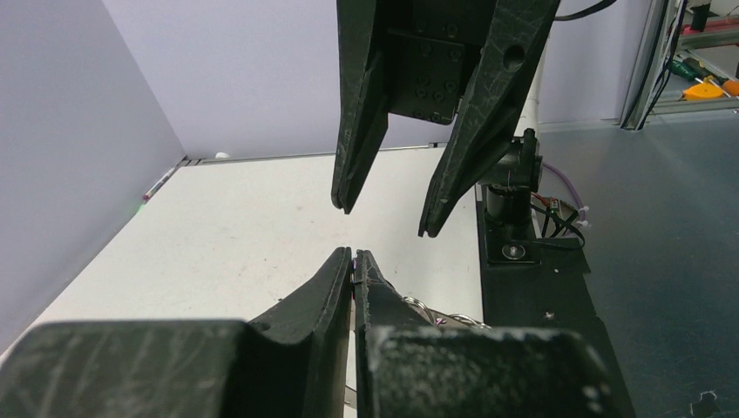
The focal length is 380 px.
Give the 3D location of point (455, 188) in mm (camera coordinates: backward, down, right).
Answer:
(-160, -11, 37)

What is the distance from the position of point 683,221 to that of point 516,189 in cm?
24.9

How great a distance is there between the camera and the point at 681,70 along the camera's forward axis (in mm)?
867

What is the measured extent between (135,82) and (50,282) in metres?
0.474

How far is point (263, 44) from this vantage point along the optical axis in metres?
0.791

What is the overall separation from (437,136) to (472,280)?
41.3cm

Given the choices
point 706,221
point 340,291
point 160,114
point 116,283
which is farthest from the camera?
point 160,114

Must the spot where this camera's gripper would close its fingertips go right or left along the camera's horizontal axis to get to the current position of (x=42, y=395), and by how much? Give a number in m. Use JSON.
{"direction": "left", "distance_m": 0.021}

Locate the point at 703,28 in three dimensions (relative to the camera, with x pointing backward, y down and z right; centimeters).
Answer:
(-105.9, -52.6, 95.4)

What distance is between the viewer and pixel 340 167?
0.563 ft

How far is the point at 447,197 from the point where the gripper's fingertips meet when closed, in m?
0.046

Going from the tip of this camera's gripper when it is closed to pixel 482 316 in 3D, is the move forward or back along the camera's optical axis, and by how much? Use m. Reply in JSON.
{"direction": "forward", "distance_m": 0.320}

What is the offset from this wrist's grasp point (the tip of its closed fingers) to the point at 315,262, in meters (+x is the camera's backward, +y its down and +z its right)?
(-0.447, 0.060, -0.077)

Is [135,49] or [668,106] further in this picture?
[135,49]

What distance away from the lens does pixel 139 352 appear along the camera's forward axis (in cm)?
3.2

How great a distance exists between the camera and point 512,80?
0.148 metres

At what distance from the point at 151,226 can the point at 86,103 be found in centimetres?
28.0

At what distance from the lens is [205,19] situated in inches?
30.68

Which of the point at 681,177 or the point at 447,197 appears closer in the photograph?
the point at 447,197

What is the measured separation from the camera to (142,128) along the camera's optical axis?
0.887 metres

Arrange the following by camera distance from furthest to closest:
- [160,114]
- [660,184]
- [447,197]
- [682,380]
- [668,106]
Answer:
[160,114] → [668,106] → [660,184] → [682,380] → [447,197]

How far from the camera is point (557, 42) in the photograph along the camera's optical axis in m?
0.684

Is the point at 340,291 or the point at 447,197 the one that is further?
the point at 447,197

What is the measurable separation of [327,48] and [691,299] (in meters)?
0.719

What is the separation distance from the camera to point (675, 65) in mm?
887

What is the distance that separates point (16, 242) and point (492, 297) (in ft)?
2.530

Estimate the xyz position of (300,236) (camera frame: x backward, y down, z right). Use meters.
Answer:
(-0.654, 0.040, -0.116)
